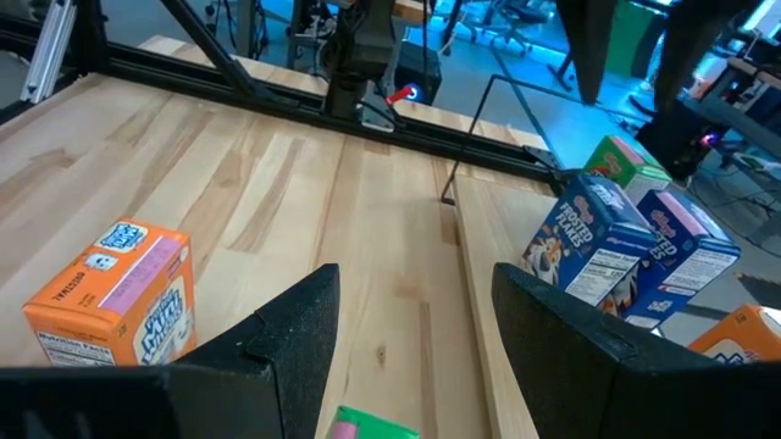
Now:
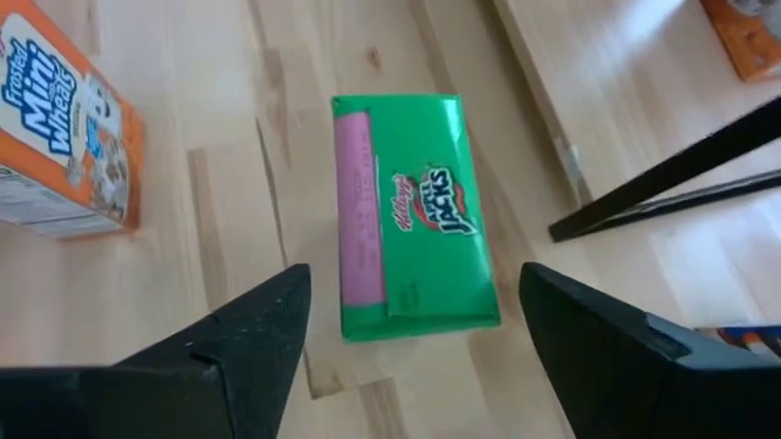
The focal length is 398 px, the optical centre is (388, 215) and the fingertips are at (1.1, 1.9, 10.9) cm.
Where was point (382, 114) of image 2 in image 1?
[366, 429]
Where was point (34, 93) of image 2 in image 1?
[159, 321]
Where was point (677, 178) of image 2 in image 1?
out of view
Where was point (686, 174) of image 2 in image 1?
out of view
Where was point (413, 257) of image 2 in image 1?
out of view
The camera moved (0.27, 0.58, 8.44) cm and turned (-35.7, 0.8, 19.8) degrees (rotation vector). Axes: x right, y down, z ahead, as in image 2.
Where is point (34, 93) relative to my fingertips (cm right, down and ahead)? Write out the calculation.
Same point in image 1: (159, 321)
Lens distortion: small
With the camera's turn undone = (159, 321) rotated by (35.7, -0.8, -19.8) degrees = (163, 144)
Disparity in x = 163 - 34 = 129 px
Pixels from centre = 163 - 388 = -225 px
Depth = (focal length * move right - pixels from centre * move ahead) / disparity = (398 * 0.27 - (-225) * 8.44) / 129 = (107.46 - (-1899)) / 129 = 2006.46 / 129 = 15.6 cm
Right of the camera: about -14.1 cm
Down from the camera: about -4.9 cm
From the fingertips = (right, down, depth) - fingertips = (-14.1, -4.9, 15.6) - (1.1, 1.9, 10.9) = (-15.2, -6.8, 4.7) cm
Between the fingers? no
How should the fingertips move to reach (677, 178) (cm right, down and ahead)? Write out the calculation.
Same point in image 1: out of view, so can't triangulate
Depth by eye: about 14.6 cm
Right of the camera: about 10.8 cm
Down from the camera: about -1.4 cm
From the fingertips = (right, down, depth) - fingertips = (10.8, -1.4, 14.6) - (1.1, 1.9, 10.9) = (9.7, -3.3, 3.7) cm
Between the fingers? no
